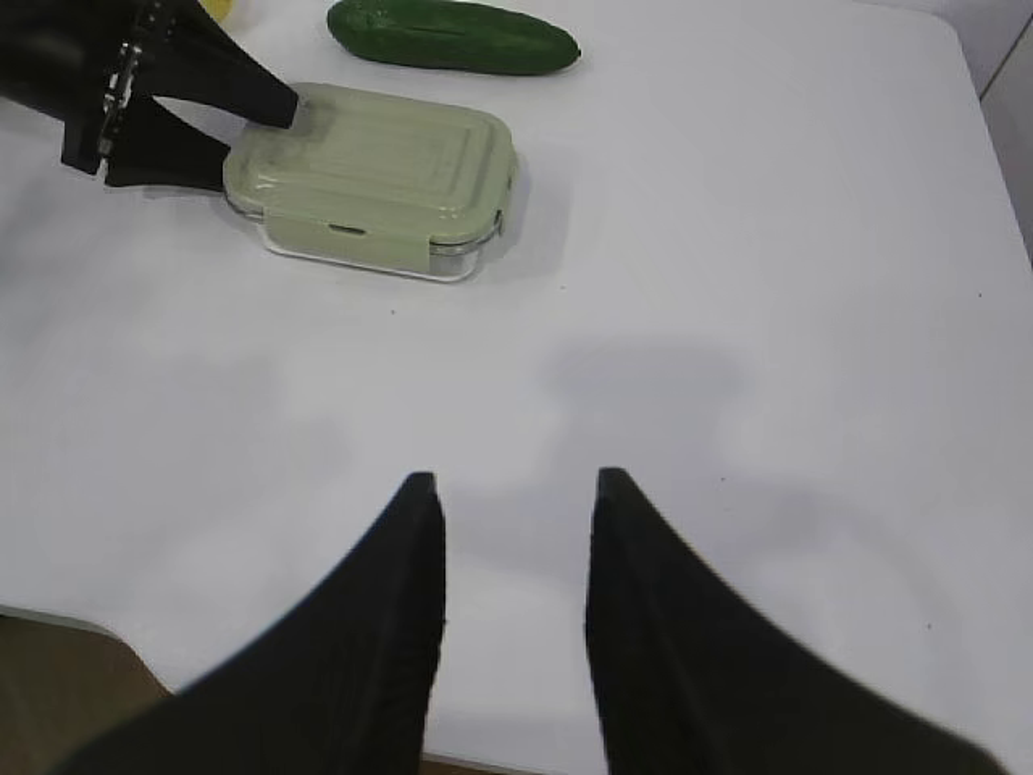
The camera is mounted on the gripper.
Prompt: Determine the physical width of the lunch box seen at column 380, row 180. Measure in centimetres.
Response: 10.4 cm.

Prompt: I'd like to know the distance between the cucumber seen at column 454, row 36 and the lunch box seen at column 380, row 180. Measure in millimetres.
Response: 175 mm.

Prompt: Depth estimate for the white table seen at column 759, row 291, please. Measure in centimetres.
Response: 46.0 cm.

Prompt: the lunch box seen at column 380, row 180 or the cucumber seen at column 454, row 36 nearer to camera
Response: The lunch box.

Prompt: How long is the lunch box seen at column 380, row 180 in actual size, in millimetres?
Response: 150 mm.

